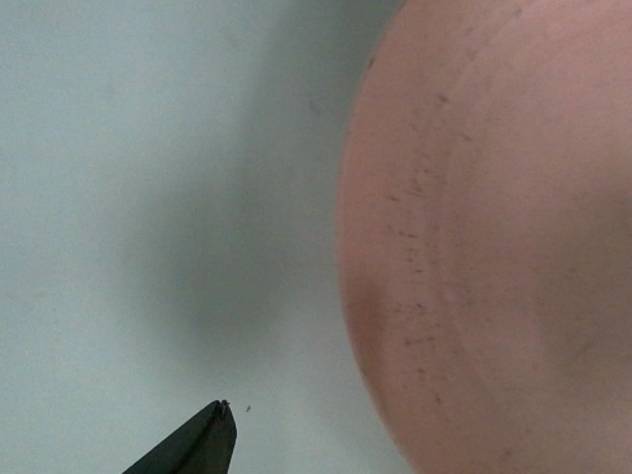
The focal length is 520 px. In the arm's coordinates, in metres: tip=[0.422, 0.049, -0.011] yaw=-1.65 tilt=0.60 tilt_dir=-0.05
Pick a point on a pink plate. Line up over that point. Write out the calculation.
Pink plate: at (569, 218)
Spot straight below the gripper: (417, 383)
Gap right in the image ≈ 0.050 m
Gap up in the image ≈ 0.053 m
Image right, in the arm's axes = (cos(yaw), sin(yaw)) = (cos(-1.65), sin(-1.65)) = (-0.079, -0.997)
Image up, in the arm's axes = (-sin(yaw), cos(yaw)) = (0.997, -0.079)
Move = gap right × image right + gap up × image up = 0.050 × (-0.079, -0.997) + 0.053 × (0.997, -0.079) = (0.049, -0.054) m
New position = tip + move = (0.422, 0.049) + (0.049, -0.054) = (0.471, -0.005) m
Length of the move = √(0.049² + (-0.054)²) = 0.073 m
Lined up to begin with (within 0.02 m)? 0.073 ≥ 0.02, so no
